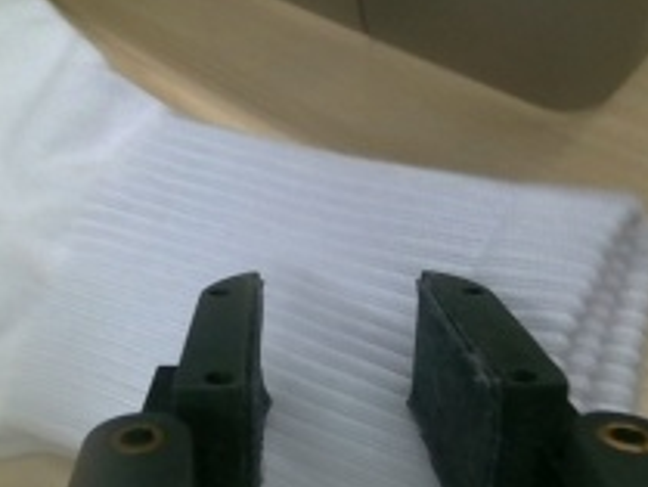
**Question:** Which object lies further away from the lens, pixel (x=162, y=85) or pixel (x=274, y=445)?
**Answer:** Ranking pixel (x=162, y=85) and pixel (x=274, y=445) by depth, the farther comes out as pixel (x=162, y=85).

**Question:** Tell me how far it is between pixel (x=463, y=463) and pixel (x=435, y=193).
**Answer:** The segment joining pixel (x=463, y=463) and pixel (x=435, y=193) has a length of 5.8 centimetres.

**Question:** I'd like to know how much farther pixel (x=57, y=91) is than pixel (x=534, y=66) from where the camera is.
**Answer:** Measured from the camera, pixel (x=57, y=91) sits behind pixel (x=534, y=66) by 2.4 centimetres.

